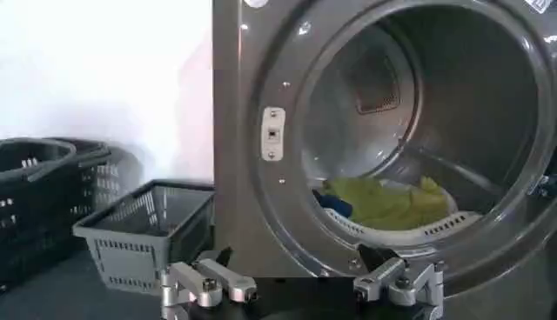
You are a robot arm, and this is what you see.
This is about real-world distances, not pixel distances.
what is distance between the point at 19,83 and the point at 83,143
Somewhere around 0.158 metres.
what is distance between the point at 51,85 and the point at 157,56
Somewhere around 0.230 metres.
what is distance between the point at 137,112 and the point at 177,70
Somewhere around 0.120 metres.
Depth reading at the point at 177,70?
I'd say 0.538 metres.
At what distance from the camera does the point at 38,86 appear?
Close to 0.565 metres.
